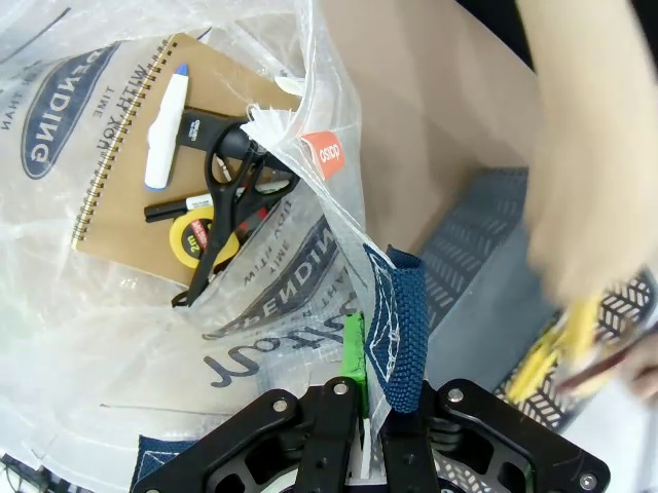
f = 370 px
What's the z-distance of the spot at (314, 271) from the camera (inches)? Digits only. 9.8
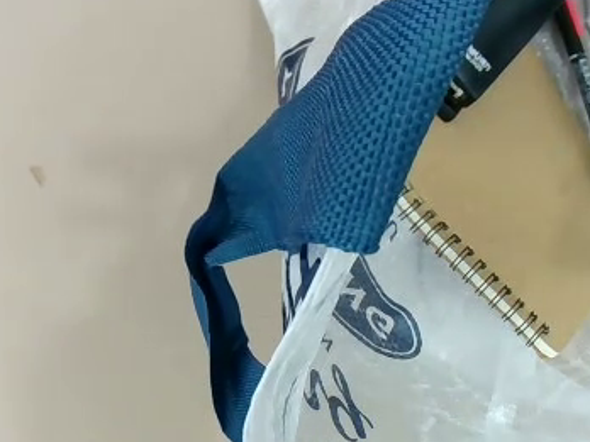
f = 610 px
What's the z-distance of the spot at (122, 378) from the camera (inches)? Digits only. 13.8
